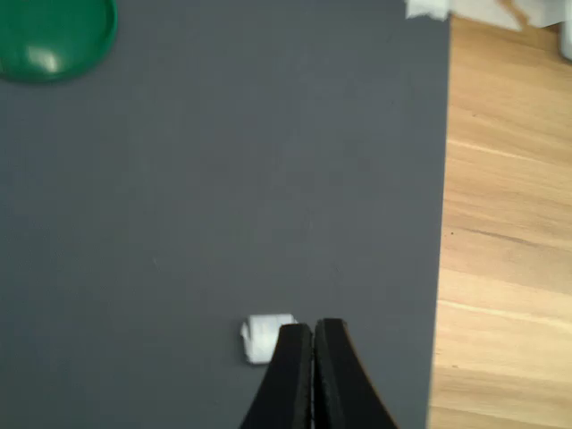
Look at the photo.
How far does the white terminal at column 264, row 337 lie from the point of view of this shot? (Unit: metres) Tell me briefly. 0.286 m from the camera.
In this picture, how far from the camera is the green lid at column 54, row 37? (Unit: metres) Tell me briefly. Approximately 0.314 m.
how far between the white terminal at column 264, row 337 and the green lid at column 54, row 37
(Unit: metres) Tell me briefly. About 0.208 m, straight-line.
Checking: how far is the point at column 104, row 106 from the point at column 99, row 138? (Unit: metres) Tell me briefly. Around 0.020 m, point to point.
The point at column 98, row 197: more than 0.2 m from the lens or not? yep
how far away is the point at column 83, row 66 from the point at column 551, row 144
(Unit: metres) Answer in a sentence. That's roughly 0.313 m.
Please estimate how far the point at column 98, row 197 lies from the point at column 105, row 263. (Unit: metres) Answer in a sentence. It's about 0.037 m.
